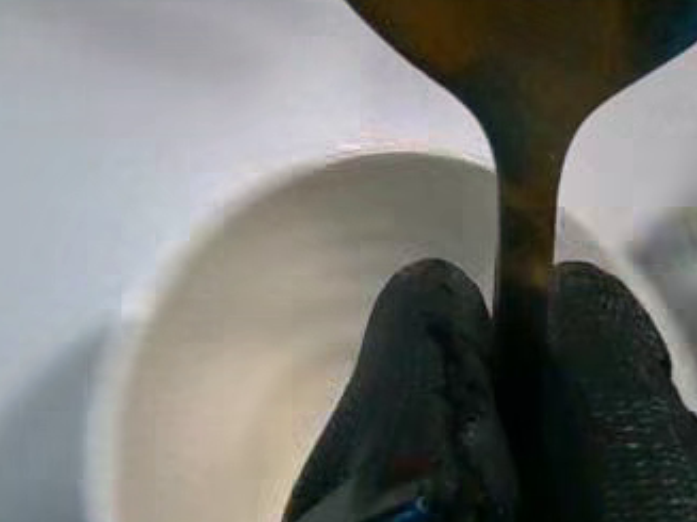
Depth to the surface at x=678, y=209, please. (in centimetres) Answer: 32.1 cm from the camera.
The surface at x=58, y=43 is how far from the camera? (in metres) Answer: Depth: 0.259 m.
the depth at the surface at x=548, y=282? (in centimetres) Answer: That's 8.9 cm.
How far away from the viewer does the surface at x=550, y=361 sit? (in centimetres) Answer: Close to 7.9 cm.
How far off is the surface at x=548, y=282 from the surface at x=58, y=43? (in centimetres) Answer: About 21.1 cm.
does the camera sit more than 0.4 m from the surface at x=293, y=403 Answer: no
